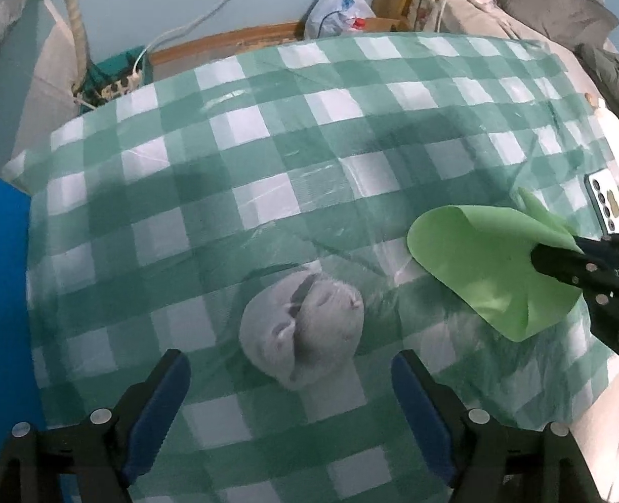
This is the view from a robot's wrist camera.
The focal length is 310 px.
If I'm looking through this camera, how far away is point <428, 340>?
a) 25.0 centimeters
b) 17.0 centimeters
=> b
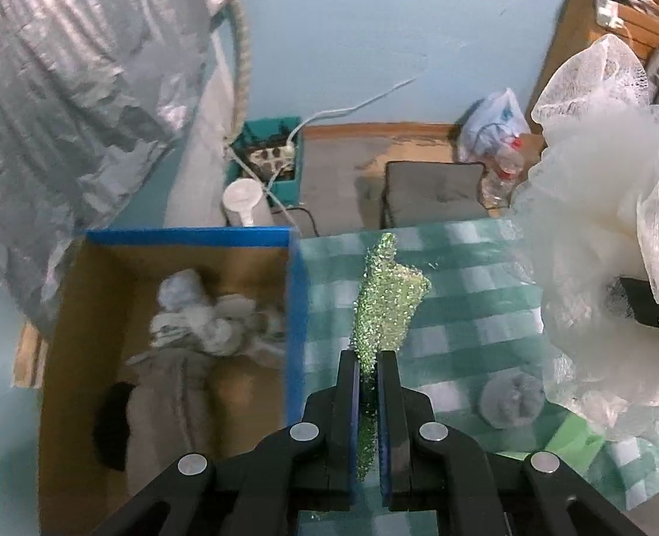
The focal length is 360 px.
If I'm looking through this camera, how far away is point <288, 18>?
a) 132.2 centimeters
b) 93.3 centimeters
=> b
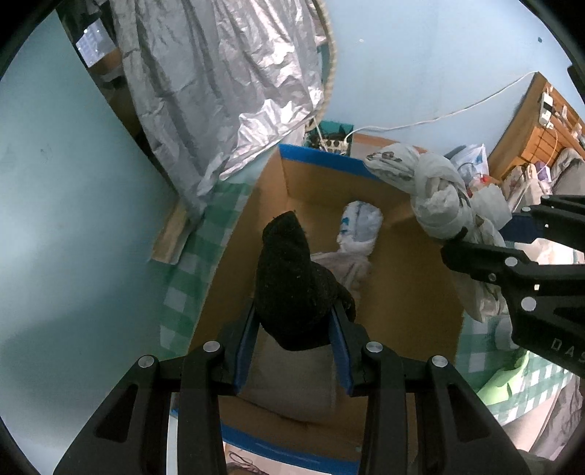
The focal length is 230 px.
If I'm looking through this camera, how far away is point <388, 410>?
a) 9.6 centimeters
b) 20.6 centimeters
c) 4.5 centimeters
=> c
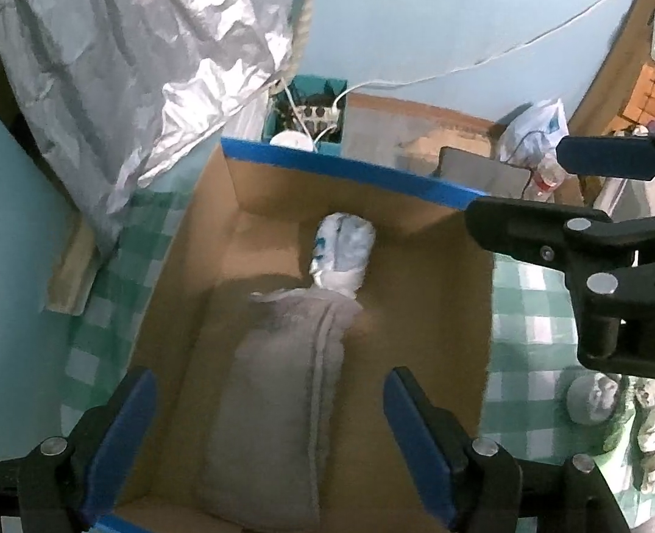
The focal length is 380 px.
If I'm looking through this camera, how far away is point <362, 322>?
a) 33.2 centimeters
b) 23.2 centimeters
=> a
